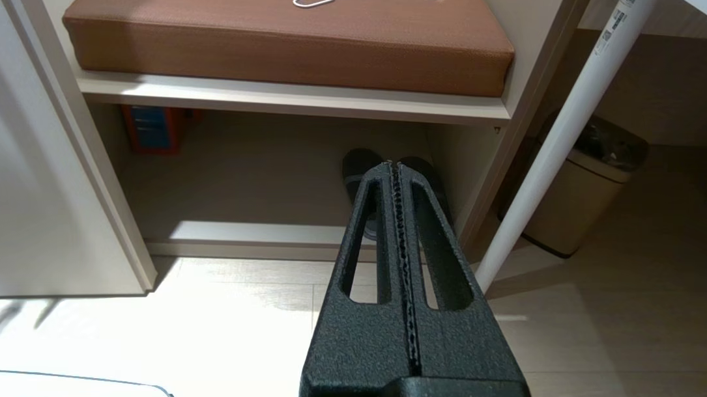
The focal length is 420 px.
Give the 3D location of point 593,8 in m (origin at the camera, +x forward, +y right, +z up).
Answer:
(0.543, 0.313, 0.249)

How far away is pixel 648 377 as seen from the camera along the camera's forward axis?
0.83 metres

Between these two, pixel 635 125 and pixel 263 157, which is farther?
pixel 635 125

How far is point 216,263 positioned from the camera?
0.92m

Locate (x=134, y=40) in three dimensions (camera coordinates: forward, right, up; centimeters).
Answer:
(61.6, -32.7, 23.5)

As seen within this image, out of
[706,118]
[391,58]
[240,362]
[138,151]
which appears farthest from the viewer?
[706,118]

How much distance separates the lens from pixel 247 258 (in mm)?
935

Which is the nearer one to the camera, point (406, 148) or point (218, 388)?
point (218, 388)

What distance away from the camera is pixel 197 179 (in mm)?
996

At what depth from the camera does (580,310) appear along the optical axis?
0.92 metres

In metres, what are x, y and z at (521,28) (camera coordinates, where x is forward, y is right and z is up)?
(0.639, 0.256, 0.260)

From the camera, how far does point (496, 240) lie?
2.533 ft

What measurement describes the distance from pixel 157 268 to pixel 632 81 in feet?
4.42

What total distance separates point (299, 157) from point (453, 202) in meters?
0.40

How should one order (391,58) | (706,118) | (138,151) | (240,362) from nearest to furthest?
(391,58) → (240,362) → (138,151) → (706,118)

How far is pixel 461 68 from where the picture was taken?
0.67 m

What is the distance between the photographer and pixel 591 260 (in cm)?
101.0

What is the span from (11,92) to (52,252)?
1.090 ft

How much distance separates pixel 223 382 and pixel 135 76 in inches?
21.65

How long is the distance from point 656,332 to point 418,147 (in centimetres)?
68.5

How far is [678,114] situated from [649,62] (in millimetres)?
261

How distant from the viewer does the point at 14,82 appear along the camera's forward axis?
50.0 cm

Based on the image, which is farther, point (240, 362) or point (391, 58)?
point (240, 362)
